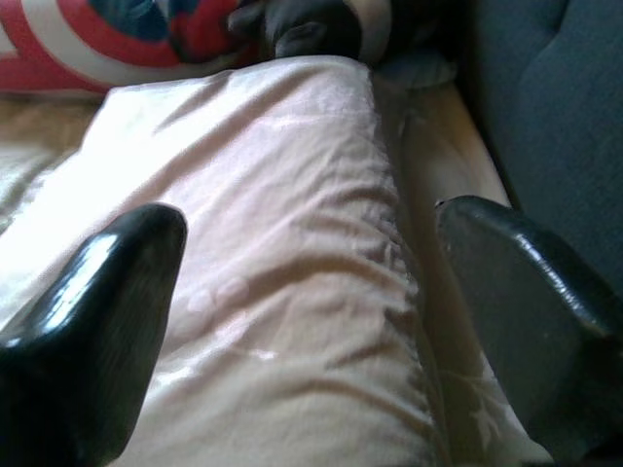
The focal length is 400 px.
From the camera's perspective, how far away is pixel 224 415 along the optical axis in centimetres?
19.0

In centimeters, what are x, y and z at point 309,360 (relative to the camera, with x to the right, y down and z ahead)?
(0.0, 6.8, 20.4)

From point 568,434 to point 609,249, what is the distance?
26.0 centimetres

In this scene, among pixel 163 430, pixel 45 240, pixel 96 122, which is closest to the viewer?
pixel 163 430

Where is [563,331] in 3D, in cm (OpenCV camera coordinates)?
(4.1, 1.6, 6.1)

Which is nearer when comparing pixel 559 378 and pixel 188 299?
pixel 559 378

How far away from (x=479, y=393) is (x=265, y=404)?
7.77 inches

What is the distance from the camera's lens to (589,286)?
61mm

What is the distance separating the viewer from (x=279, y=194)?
1.004 ft

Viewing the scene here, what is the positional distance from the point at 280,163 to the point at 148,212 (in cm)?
25.6

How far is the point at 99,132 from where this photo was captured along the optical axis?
0.458 meters

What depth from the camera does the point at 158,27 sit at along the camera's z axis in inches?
22.49

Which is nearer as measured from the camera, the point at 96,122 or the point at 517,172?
the point at 517,172

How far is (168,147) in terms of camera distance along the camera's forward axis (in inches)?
15.48

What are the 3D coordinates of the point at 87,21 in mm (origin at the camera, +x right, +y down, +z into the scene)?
(-323, -304, 567)

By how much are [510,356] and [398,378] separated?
13.4 cm

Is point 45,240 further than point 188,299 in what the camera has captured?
Yes

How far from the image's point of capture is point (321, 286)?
0.236m

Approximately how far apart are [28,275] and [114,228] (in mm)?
275

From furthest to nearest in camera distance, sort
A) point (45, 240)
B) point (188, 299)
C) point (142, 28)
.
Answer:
1. point (142, 28)
2. point (45, 240)
3. point (188, 299)

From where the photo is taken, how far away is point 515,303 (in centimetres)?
7.2

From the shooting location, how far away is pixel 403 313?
0.754 ft

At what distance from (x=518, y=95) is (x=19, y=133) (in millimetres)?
754
